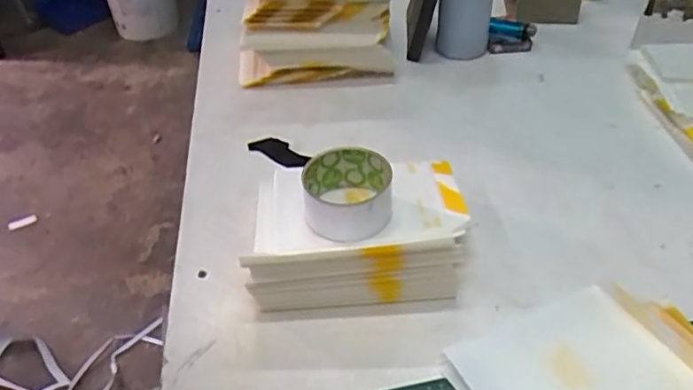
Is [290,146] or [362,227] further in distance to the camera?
[290,146]

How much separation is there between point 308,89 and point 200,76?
0.164 m

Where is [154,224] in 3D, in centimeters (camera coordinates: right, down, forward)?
(-60.1, 9.3, 187.7)

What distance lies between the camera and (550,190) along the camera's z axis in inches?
25.10

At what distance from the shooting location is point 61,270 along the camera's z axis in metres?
1.663

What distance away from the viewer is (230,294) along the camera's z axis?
0.549m

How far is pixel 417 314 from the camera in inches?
20.73

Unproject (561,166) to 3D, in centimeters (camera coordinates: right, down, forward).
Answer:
(23.7, -3.2, 66.1)

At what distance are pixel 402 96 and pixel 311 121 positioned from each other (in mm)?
137

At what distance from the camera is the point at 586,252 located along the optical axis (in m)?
0.569

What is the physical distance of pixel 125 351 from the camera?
4.526 ft

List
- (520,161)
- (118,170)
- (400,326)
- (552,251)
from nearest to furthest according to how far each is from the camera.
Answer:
(400,326) < (552,251) < (520,161) < (118,170)

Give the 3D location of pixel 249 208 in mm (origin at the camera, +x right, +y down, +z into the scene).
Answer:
(-104, 15, 642)

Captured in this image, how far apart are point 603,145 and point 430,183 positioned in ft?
0.768

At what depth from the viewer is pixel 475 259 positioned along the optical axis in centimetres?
56.9

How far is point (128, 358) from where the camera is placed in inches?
53.54

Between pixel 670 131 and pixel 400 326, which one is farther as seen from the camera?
pixel 670 131

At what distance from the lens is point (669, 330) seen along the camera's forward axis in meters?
0.464

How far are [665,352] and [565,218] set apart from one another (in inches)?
7.17

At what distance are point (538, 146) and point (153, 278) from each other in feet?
4.073

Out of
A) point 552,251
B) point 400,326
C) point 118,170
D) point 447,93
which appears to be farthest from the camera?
point 118,170

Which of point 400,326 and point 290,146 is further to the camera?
point 290,146

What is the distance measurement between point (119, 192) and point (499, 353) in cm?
176.3
